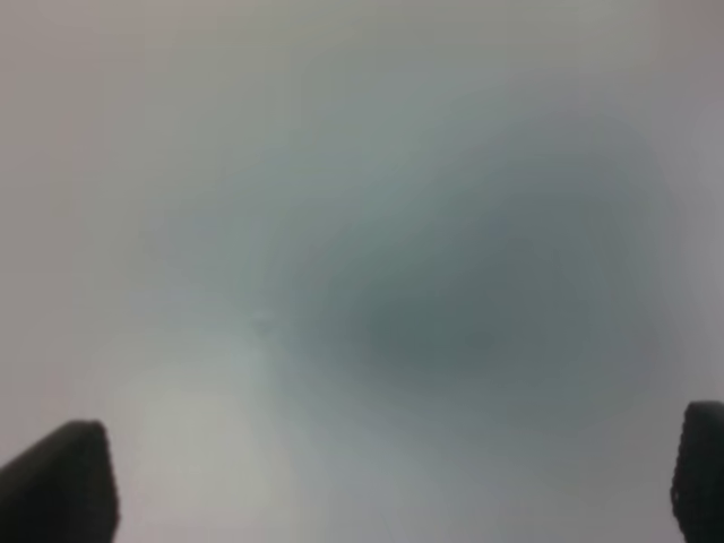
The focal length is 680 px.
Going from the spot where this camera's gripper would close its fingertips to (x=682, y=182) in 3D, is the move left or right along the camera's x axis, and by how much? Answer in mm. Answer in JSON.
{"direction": "right", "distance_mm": 108}

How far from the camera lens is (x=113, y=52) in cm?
25.0

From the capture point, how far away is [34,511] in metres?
0.095

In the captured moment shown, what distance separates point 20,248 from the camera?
251 millimetres

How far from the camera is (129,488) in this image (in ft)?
0.814

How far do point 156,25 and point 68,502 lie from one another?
7.63 inches

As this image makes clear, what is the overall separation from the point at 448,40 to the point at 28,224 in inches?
6.53

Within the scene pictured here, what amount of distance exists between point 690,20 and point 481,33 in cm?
7.3

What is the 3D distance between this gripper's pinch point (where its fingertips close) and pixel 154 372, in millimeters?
152

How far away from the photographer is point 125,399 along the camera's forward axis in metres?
0.249

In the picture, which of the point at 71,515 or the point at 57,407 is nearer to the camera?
the point at 71,515

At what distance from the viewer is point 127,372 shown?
9.83 inches

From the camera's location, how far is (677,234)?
24.0 centimetres

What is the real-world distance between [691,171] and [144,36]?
7.88 inches

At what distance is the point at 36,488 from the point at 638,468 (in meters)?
0.206

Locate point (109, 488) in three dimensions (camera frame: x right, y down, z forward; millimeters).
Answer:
(-43, 37, 119)

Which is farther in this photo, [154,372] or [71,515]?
[154,372]

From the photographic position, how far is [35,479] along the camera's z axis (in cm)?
9.6

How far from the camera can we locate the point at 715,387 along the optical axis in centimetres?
23.9

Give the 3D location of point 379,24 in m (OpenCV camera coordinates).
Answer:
(0.007, -0.090, 0.246)

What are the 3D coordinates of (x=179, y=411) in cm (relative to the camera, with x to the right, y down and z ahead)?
(-6.5, 4.9, 24.8)

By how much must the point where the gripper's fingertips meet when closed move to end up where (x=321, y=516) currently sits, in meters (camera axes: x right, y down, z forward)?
(-0.018, 0.055, 0.125)

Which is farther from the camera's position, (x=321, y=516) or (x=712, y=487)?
(x=321, y=516)

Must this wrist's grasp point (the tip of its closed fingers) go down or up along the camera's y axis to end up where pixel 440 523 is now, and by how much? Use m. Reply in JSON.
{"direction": "down", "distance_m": 0.057}

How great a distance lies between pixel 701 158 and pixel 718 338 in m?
0.063
